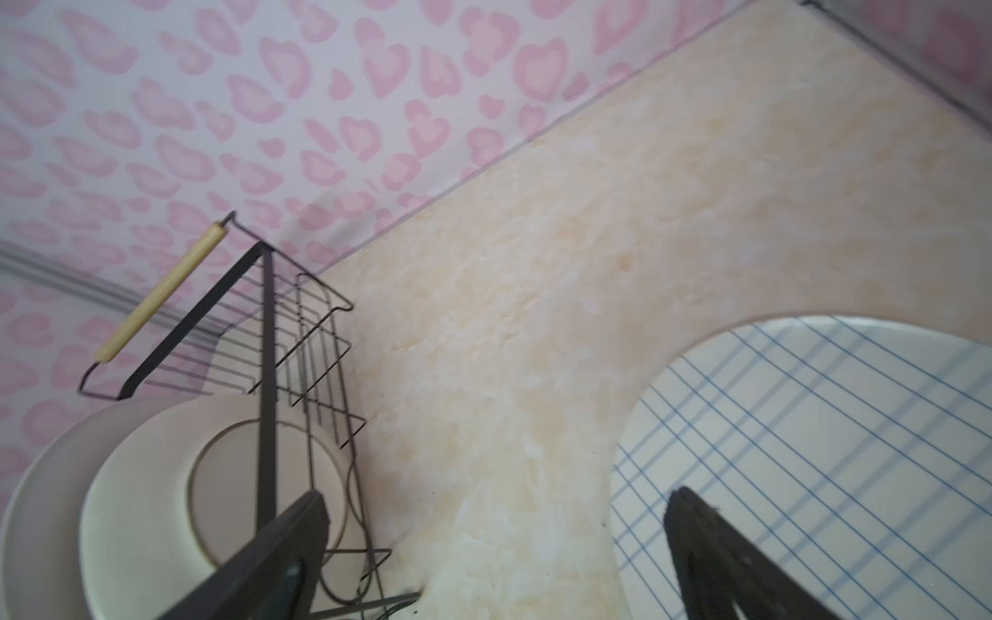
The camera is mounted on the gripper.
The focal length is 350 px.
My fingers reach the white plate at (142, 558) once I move 20.9 centimeters left, 12.9 centimeters down and 6.4 centimeters forward.
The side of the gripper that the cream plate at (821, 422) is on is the right.
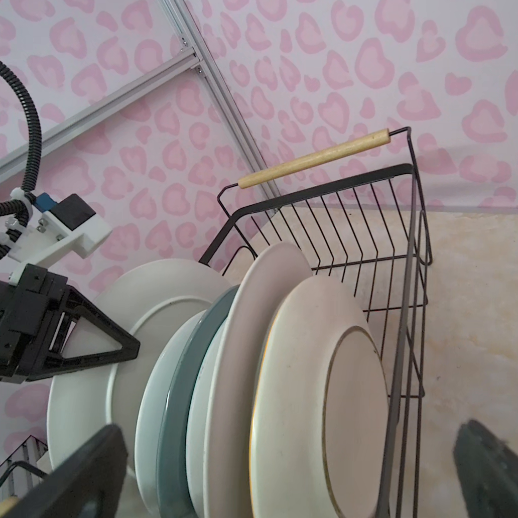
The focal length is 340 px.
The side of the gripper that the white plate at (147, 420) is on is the left.
